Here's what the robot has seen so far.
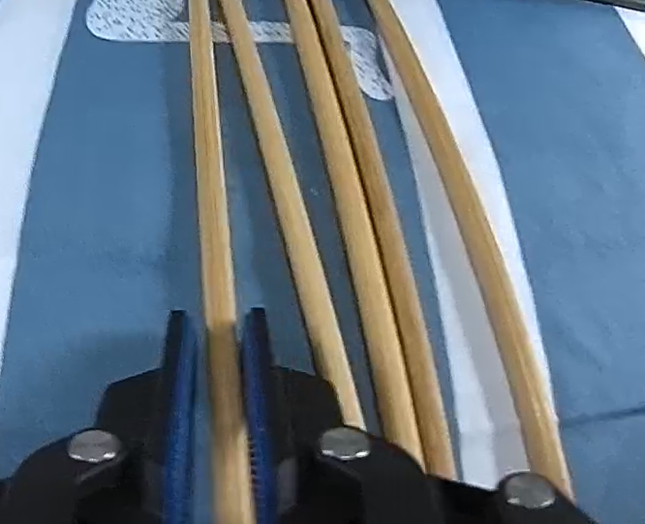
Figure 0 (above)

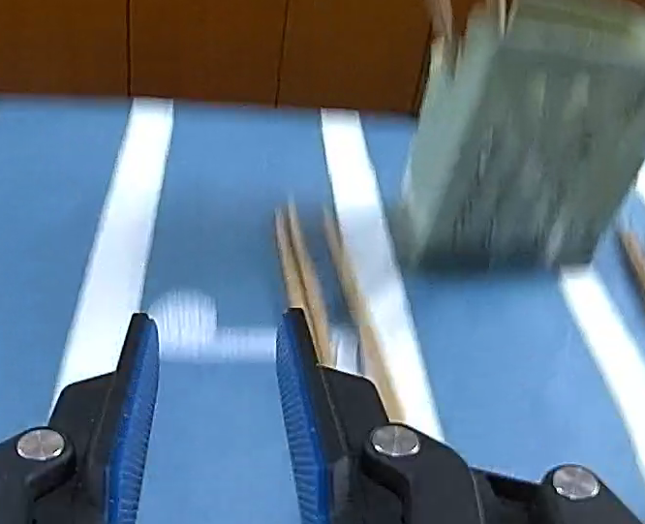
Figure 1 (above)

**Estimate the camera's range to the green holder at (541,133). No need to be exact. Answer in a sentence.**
From the look of it, the green holder at (541,133) is 265 mm from the camera.

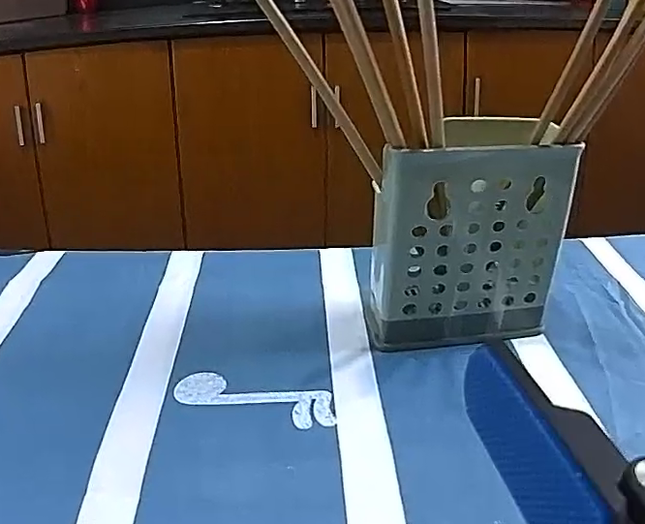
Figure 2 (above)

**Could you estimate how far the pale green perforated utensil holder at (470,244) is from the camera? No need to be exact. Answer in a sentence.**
The camera is separated from the pale green perforated utensil holder at (470,244) by 381 mm.

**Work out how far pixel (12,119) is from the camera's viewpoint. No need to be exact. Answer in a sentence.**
From the lens, pixel (12,119) is about 1370 mm away.

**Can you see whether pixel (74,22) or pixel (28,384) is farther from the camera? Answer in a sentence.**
Ranking pixel (74,22) and pixel (28,384) by depth, the farther comes out as pixel (74,22).

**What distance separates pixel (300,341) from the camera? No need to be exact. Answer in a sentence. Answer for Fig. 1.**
Relative to the camera, pixel (300,341) sits at a depth of 110 mm.

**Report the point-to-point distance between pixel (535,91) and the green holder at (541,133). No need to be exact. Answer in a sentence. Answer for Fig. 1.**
Going straight from pixel (535,91) to the green holder at (541,133) covers 25 mm.

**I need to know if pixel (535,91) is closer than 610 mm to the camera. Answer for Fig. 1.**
Yep.

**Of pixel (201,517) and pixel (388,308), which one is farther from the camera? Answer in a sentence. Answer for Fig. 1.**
Seen from the camera, of pixel (388,308) and pixel (201,517) the further one is pixel (388,308).

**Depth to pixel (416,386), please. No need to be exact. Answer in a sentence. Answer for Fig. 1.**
From the look of it, pixel (416,386) is 271 mm from the camera.

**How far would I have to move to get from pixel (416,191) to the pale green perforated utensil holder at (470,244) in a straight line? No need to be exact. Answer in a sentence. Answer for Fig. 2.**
Pixel (416,191) and the pale green perforated utensil holder at (470,244) are 56 mm apart.

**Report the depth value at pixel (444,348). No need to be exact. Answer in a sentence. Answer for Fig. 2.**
Pixel (444,348) appears at a camera distance of 415 mm.

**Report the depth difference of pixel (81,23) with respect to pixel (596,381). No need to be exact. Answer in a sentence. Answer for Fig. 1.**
The depth of pixel (81,23) exceeds that of pixel (596,381) by 967 mm.

